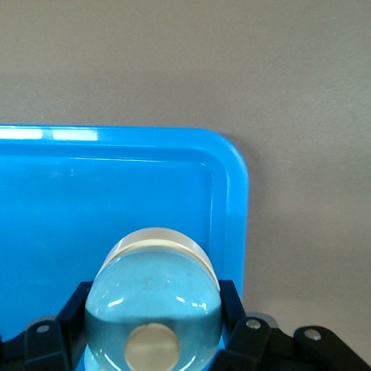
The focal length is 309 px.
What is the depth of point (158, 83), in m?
0.234
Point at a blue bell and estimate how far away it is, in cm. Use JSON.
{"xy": [154, 295], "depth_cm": 11.5}
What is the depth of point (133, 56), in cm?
23.4
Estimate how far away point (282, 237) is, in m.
0.235
